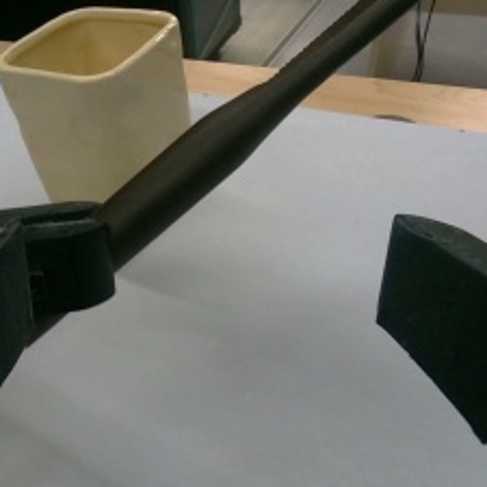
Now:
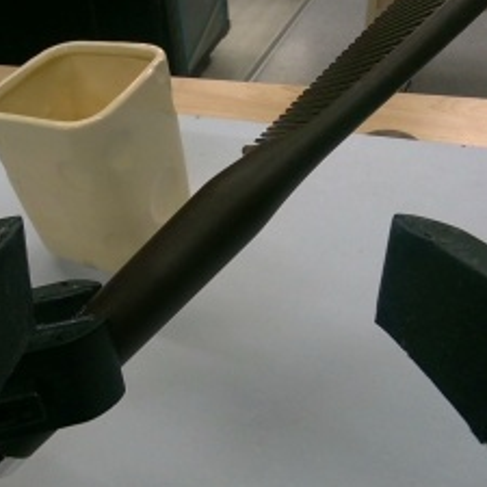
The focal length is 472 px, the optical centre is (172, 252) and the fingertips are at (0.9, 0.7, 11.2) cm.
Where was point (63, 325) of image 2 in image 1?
[69, 225]
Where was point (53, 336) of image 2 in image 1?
[59, 231]
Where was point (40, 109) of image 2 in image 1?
[55, 70]
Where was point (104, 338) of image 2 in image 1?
[102, 241]
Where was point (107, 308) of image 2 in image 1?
[106, 216]
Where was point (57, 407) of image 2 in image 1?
[59, 293]
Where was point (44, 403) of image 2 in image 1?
[47, 285]
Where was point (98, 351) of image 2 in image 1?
[96, 250]
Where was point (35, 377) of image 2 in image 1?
[41, 262]
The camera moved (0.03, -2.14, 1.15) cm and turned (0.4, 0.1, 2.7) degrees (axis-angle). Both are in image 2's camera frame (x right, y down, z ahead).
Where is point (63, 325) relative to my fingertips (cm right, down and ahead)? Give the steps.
Match in image 1: (69, 225)
Lens distortion: small
With the camera's turn undone = (69, 225) rotated by (-0.4, -0.1, -2.7) degrees = (67, 233)
Disparity in y = 233 - 325 = -92 px
Pixels from centre = 233 - 252 = -19 px
Depth = (focal length * move down - pixels from centre * move ahead) / disparity = (472 * (-2.14) - (-19) * 1.15) / (-92) = (-1010.08 - (-21.85)) / (-92) = -988.23 / (-92) = 10.7 cm
Right of the camera = (x - centre x) * depth / focal length = (63 - 172) * 10.7 / 472 = -2.5 cm
Down from the camera = (y - centre y) * depth / focal length = (325 - 252) * 10.7 / 472 = 1.7 cm
From the fingertips = (right, down, depth) - fingertips = (-2.5, 1.7, 10.7) - (0.9, 0.7, 11.2) = (-3.4, 1.0, -0.5) cm
Between the fingers? maybe
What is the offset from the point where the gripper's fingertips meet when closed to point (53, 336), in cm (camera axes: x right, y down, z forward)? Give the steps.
Match in image 1: (59, 231)
Lens distortion: small
With the camera's turn undone = (59, 231) rotated by (-0.4, -0.1, -2.7) degrees = (57, 240)
Disparity in y = 240 - 336 = -96 px
Pixels from centre = 240 - 252 = -12 px
Depth = (focal length * move down - pixels from centre * move ahead) / disparity = (472 * (-2.14) - (-12) * 1.15) / (-96) = (-1010.08 - (-13.8)) / (-96) = -996.28 / (-96) = 10.4 cm
Right of the camera = (x - centre x) * depth / focal length = (53 - 172) * 10.4 / 472 = -2.6 cm
Down from the camera = (y - centre y) * depth / focal length = (336 - 252) * 10.4 / 472 = 1.9 cm
From the fingertips = (right, down, depth) - fingertips = (-2.6, 1.9, 10.4) - (0.9, 0.7, 11.2) = (-3.5, 1.2, -0.8) cm
Between the fingers? maybe
